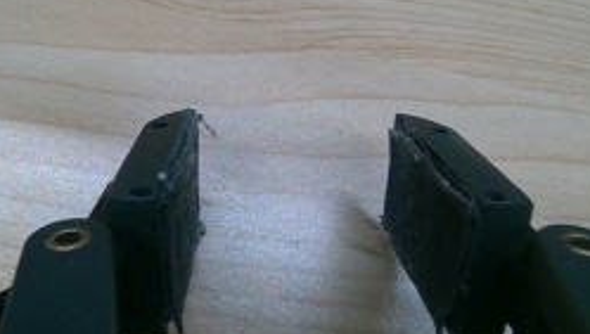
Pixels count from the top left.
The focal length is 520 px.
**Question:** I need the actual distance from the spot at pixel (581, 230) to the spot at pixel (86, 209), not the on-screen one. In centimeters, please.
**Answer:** 8.7cm

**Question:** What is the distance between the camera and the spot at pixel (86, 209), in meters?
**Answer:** 0.104m

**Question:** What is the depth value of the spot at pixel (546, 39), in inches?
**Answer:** 6.0in

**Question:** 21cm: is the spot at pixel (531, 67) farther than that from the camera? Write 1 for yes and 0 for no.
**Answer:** 0

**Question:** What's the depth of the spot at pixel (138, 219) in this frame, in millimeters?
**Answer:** 66mm

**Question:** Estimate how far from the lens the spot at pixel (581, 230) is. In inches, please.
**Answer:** 2.8in

